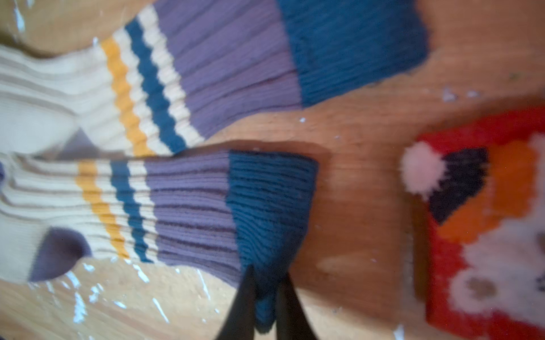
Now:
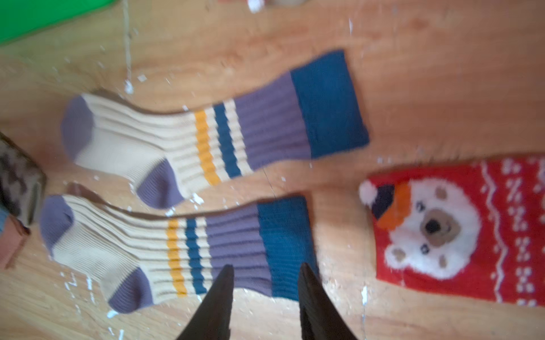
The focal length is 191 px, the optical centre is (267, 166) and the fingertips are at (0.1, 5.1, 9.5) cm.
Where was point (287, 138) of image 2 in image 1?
[253, 70]
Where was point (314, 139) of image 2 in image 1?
[306, 63]
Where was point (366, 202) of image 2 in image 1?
[418, 189]
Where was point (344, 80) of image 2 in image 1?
out of view
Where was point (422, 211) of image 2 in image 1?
out of view
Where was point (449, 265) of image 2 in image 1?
out of view
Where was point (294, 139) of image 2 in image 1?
[266, 70]
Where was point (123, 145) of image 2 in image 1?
[23, 113]
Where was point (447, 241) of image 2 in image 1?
out of view
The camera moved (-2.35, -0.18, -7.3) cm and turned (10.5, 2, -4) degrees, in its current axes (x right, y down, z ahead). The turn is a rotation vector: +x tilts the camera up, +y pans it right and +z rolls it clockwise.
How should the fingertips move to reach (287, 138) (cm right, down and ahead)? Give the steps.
In image 1: (253, 70)
Lens distortion: small
With the camera's turn undone = (253, 70) rotated by (-10.5, -2, 4) degrees = (253, 109)
Shift in x = 253 - 287 = -34 px
Pixels from centre = 253 - 267 = -14 px
Depth = (focal length * move right - pixels from centre * move ahead) / shift = (191 * (-2.35) - (-14) * (-7.3)) / (-34) = (-448.85 - 102.2) / (-34) = -551.05 / (-34) = 16.2 cm
Right of the camera ≈ 1.7 cm
Down from the camera ≈ -2.2 cm
Offset = (right, down, depth) - fingertips = (1.7, -2.2, 16.2) - (0.1, 5.1, 9.5) = (1.6, -7.3, 6.7) cm
Between the fingers? no
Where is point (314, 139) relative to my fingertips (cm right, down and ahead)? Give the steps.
In image 1: (306, 63)
Lens distortion: small
With the camera's turn undone = (306, 63) rotated by (-10.5, -2, 4) degrees = (302, 107)
Shift in y = 107 - 139 = -32 px
Pixels from centre = 107 - 166 = -59 px
Depth = (focal length * move down - pixels from centre * move ahead) / shift = (191 * (-0.18) - (-59) * (-7.3)) / (-32) = (-34.38 - 430.7) / (-32) = -465.08 / (-32) = 14.5 cm
Right of the camera ≈ 3.6 cm
Down from the camera ≈ -1.9 cm
Offset = (right, down, depth) - fingertips = (3.6, -1.9, 14.5) - (0.1, 5.1, 9.5) = (3.5, -7.0, 5.0) cm
Between the fingers? no
